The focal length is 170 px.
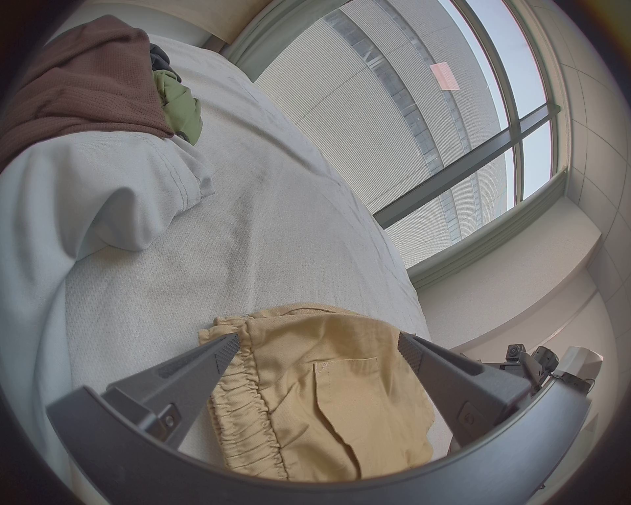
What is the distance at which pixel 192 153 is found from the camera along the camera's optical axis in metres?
0.124

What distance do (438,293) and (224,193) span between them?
2.187 meters

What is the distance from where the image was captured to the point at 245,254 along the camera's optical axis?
0.504 ft

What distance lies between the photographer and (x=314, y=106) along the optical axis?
0.838 m

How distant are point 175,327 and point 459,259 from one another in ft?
7.225

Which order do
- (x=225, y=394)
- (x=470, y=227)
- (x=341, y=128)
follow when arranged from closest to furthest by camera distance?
(x=225, y=394) → (x=341, y=128) → (x=470, y=227)

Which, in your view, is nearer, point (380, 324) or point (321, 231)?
point (380, 324)

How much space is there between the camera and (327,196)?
1.518 feet

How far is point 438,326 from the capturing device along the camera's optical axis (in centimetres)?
149.6

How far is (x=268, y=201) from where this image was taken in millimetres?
226

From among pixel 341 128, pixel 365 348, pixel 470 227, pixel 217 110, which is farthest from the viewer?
pixel 470 227

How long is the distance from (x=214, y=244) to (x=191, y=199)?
1.65 inches

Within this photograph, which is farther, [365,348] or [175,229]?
[365,348]

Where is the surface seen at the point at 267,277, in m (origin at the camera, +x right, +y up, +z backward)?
(-0.046, -0.024, -0.161)

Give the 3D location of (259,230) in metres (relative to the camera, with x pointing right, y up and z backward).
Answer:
(-0.061, 0.025, -0.185)

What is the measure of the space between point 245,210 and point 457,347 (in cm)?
221.9

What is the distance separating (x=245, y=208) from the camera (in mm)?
183

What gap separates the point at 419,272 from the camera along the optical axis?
5.401ft

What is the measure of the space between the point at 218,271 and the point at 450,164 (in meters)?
1.708

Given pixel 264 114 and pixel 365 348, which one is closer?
pixel 365 348

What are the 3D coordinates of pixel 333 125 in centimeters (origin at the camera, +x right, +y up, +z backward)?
(12.4, 81.2, -92.4)

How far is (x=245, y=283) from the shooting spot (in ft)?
0.454

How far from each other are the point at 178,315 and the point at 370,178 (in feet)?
4.441
